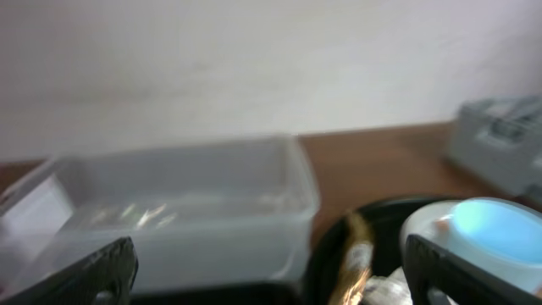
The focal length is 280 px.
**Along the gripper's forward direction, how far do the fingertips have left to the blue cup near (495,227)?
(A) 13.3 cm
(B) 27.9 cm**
(A) 13.3 cm

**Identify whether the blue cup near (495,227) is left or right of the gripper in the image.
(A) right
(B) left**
(A) right

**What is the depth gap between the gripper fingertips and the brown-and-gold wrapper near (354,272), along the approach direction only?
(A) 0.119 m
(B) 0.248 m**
(A) 0.119 m

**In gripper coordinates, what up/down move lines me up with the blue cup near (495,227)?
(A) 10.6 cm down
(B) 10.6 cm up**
(A) 10.6 cm down

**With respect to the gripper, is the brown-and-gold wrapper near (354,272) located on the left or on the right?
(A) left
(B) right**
(B) right

